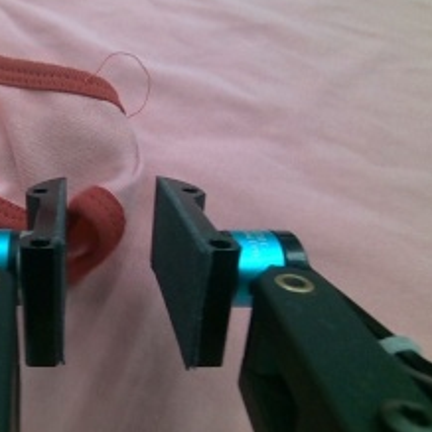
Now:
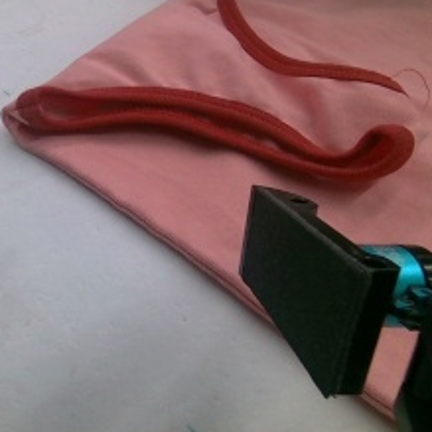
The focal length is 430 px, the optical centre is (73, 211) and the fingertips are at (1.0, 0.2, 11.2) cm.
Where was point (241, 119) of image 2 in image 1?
out of view
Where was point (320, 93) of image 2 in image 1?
[11, 118]
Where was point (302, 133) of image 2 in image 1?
out of view
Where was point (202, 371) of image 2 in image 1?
out of view
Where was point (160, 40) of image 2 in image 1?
out of view
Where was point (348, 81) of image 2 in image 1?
[41, 93]
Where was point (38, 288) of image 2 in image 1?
out of view
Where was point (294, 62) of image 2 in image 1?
out of view
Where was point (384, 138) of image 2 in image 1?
[82, 219]
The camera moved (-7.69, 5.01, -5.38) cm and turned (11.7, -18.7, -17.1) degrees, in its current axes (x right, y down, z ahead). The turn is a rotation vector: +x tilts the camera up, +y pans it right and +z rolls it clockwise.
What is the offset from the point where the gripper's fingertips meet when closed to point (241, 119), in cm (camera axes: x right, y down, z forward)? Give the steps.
Match in image 1: out of view, so can't triangulate
Depth ≈ 17.3 cm
Right of the camera = (x − centre x) × depth ÷ focal length = (241 − 73) × 17.3 ÷ 430 = 6.8 cm
Down from the camera = (y − centre y) × depth ÷ focal length = (119 − 211) × 17.3 ÷ 430 = -3.7 cm
From the fingertips = (right, down, depth) − fingertips = (6.8, -3.7, 17.3) − (1.0, 0.2, 11.2) = (5.8, -3.9, 6.1) cm
Between the fingers? no
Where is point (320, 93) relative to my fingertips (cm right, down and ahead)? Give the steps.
Match in image 1: (11, 118)
Lens distortion: small
With the camera's turn undone = (11, 118) rotated by (-11.7, 18.7, 17.1) degrees = (168, 213)
Parallax in x = 168 − 320 = -152 px
Pixels from centre = 168 − 73 = 95 px
Depth = (focal length × move right − pixels from centre × move ahead) ÷ parallax = (430 × (-7.69) − 95 × (-5.38)) ÷ (-152) = (-3306.7 − (-511.1)) ÷ (-152) = -2795.6 ÷ (-152) = 18.4 cm
Right of the camera = (x − centre x) × depth ÷ focal length = (320 − 73) × 18.4 ÷ 430 = 10.6 cm
Down from the camera = (y − centre y) × depth ÷ focal length = (93 − 211) × 18.4 ÷ 430 = -5.0 cm
From the fingertips = (right, down, depth) − fingertips = (10.6, -5.0, 18.4) − (1.0, 0.2, 11.2) = (9.6, -5.2, 7.2) cm
Between the fingers? no
